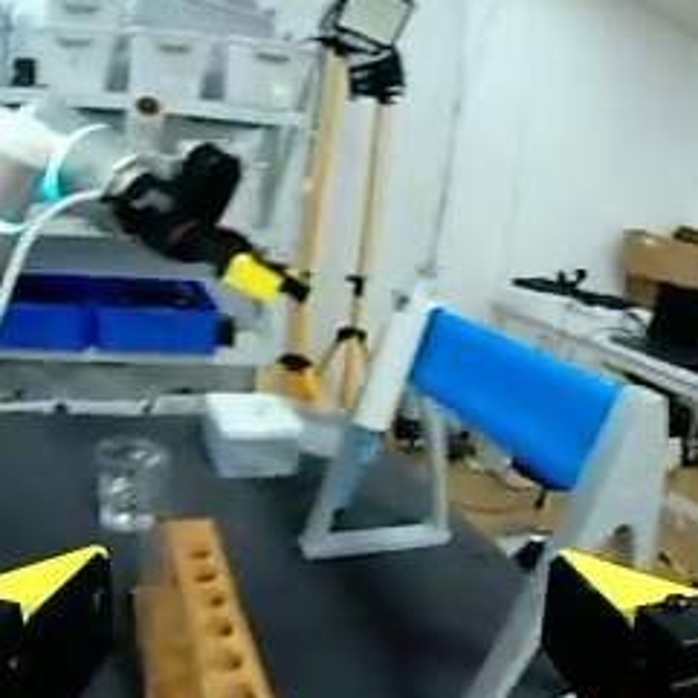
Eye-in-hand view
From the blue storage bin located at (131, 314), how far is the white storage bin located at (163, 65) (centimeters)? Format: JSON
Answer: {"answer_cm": 82}
